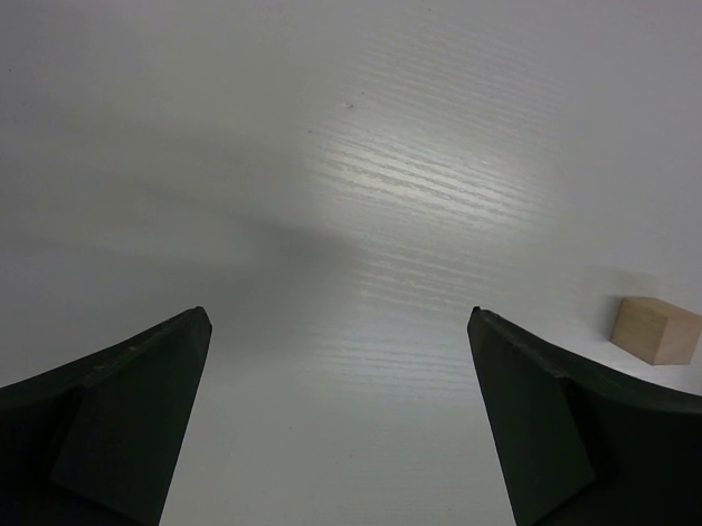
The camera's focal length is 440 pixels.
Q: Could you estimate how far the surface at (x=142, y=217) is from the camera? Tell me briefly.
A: 0.18 metres, roughly.
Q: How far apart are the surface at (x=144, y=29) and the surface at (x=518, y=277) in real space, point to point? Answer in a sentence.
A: I'd say 0.20 metres.
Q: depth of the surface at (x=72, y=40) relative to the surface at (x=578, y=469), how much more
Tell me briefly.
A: by 0.08 metres
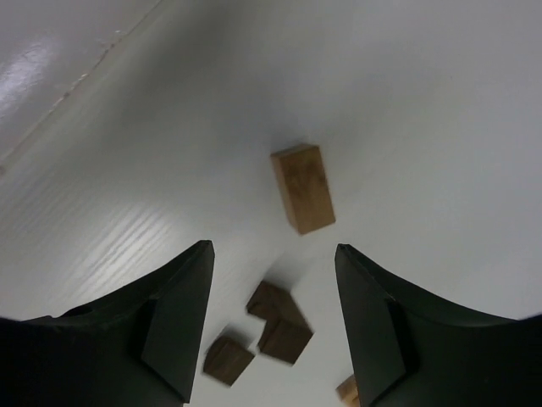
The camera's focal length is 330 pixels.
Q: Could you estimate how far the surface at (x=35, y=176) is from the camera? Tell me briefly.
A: 0.22 metres, roughly.
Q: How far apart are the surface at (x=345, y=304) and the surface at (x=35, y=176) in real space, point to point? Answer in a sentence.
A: I'd say 0.21 metres.
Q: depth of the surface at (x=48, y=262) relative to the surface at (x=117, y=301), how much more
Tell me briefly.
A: by 0.15 metres
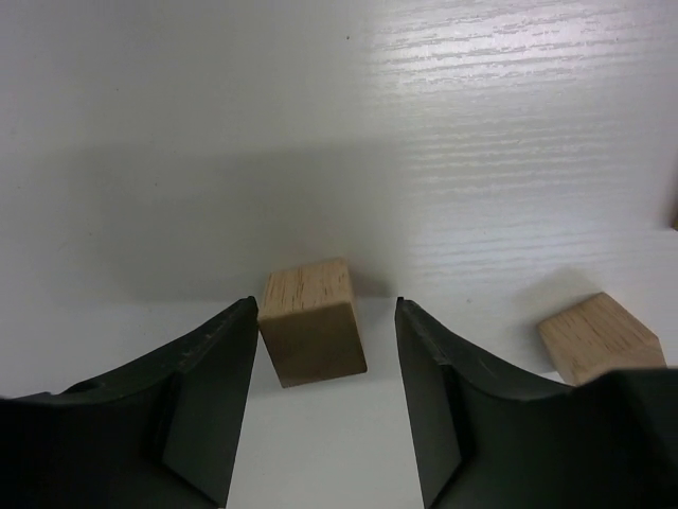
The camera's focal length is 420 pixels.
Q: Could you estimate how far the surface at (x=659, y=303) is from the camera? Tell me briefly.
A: 0.17 metres, roughly.
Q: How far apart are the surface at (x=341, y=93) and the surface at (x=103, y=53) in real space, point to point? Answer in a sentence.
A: I'd say 0.07 metres.
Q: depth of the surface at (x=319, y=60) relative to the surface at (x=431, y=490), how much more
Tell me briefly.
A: by 0.02 metres
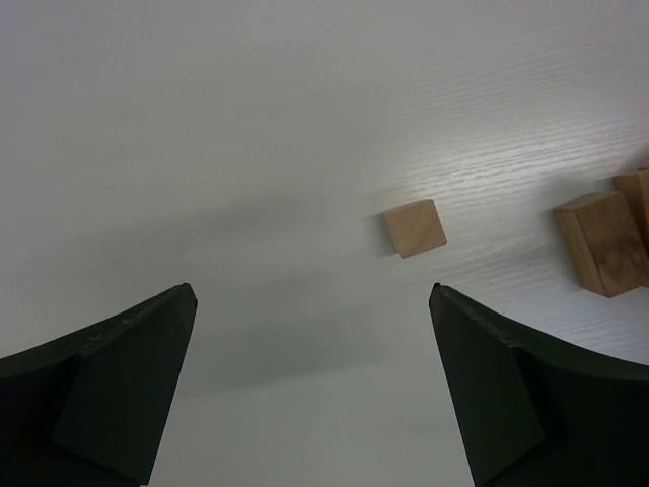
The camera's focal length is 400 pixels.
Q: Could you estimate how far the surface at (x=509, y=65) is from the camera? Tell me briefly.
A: 0.26 metres, roughly.
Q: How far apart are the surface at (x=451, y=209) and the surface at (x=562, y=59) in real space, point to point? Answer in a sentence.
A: I'd say 0.12 metres.
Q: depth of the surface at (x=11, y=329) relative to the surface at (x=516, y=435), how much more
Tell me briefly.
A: by 0.22 metres
